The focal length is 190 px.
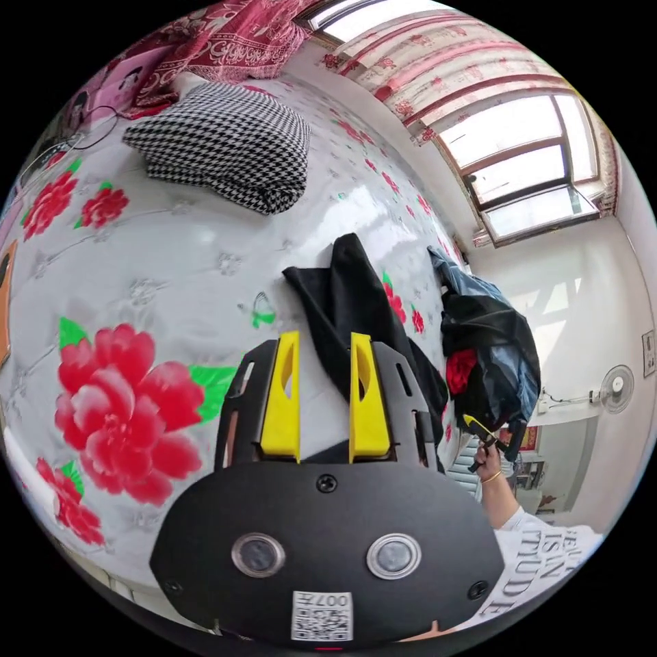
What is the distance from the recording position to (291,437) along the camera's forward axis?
0.064 metres

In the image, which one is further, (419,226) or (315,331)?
(419,226)

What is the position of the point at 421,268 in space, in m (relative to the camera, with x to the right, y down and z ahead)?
(0.380, -0.273, 0.722)

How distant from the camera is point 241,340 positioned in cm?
23.2

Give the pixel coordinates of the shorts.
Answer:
[350,301]

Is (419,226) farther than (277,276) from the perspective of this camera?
Yes

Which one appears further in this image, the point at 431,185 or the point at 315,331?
the point at 431,185

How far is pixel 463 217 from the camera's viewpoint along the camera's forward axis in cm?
150.5

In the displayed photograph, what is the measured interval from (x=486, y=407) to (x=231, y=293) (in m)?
1.008

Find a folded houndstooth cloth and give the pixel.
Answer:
(226, 148)

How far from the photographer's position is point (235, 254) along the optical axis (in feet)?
0.801

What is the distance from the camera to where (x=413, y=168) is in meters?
1.141

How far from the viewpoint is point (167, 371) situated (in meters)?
0.165

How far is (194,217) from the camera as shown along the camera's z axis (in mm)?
205

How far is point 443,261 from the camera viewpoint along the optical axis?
811 mm

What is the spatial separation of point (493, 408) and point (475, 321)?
1.317 feet

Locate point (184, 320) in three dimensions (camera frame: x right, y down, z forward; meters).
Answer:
(-0.171, -0.016, 0.188)

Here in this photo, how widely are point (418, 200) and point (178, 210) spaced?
1426 mm

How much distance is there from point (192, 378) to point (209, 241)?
183 millimetres
